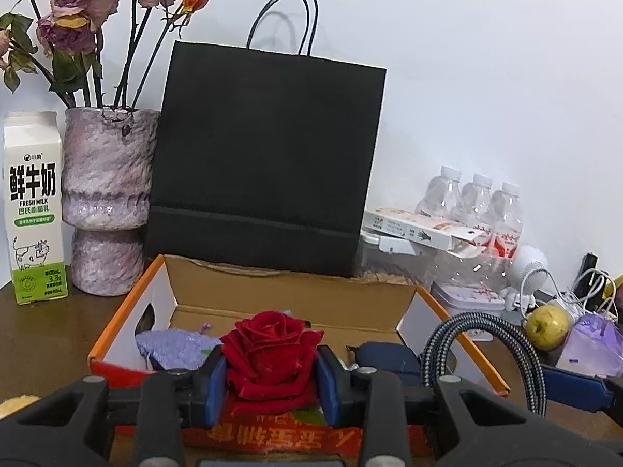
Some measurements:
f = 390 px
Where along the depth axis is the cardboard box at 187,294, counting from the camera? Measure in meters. The depth is 0.462m.
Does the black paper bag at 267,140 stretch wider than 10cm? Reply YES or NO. YES
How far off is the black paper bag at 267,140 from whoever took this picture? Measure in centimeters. Somewhere near 42.2cm.
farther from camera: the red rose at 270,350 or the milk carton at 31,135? I'd go with the milk carton.
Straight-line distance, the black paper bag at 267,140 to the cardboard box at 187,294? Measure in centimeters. Approximately 20.7cm.
